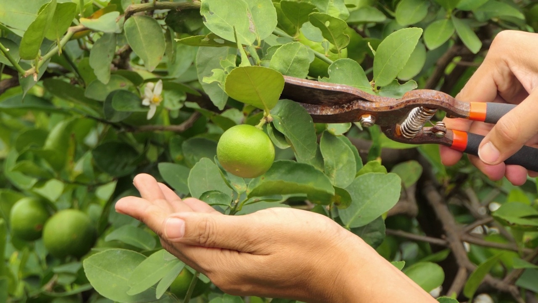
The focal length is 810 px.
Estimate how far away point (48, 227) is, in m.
0.902
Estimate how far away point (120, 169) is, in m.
0.820
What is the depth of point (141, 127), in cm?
83.2
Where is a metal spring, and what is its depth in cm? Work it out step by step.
Position in the image: (416, 120)
Endpoints: (402, 134), (431, 108)
Size in the image = √((431 - 402)² + (134 - 108)²) = 39 px
Actual size ≈ 3.1 cm
Depth = focal length × actual size / size in the image = 810 × 3.1 / 39 = 64.4 cm
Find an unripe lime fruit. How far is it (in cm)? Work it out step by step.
Position in the image: (245, 151)
Endpoints: (218, 141), (273, 160)
Size in the image = √((273 - 218)² + (160 - 141)²) = 58 px
Actual size ≈ 4.0 cm
Depth = focal length × actual size / size in the image = 810 × 4.0 / 58 = 55.9 cm
